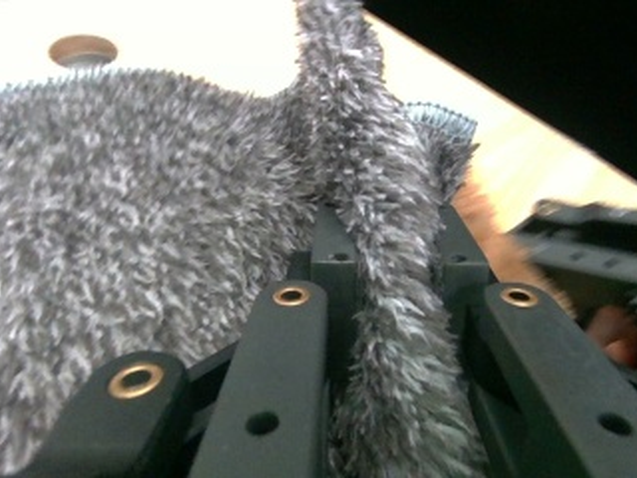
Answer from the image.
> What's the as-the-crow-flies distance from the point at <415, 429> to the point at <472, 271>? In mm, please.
31 mm or so.
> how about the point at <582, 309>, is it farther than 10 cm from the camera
yes
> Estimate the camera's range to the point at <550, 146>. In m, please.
Roughly 0.340 m from the viewpoint.
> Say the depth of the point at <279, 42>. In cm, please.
37.8 cm, roughly.
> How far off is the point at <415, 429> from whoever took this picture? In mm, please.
Its depth is about 70 mm.
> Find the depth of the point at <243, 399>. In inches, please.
2.2 in or so.
